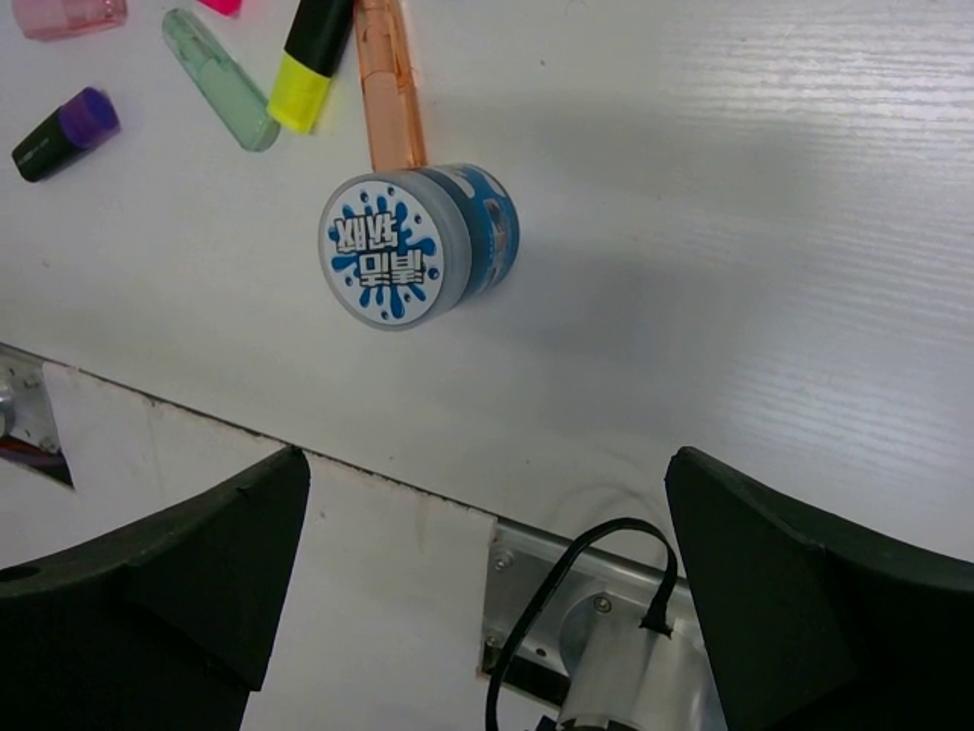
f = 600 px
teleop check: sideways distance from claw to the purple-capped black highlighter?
24.8cm left.

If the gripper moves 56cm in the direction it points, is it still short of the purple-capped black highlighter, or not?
No.

